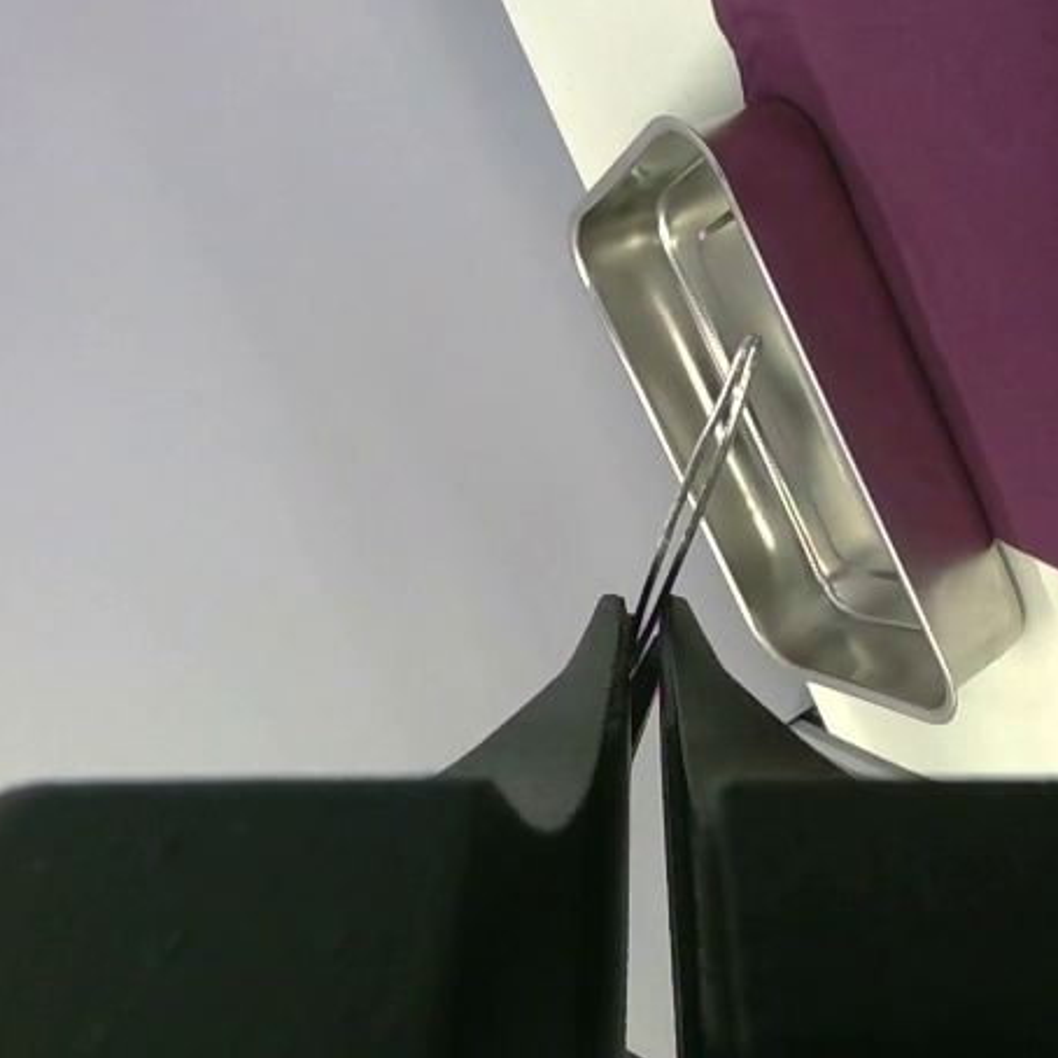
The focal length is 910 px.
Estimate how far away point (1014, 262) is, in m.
0.258
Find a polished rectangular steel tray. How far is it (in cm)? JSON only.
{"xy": [863, 565], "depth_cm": 42.0}
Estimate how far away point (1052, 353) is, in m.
0.263
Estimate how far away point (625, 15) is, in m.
0.372
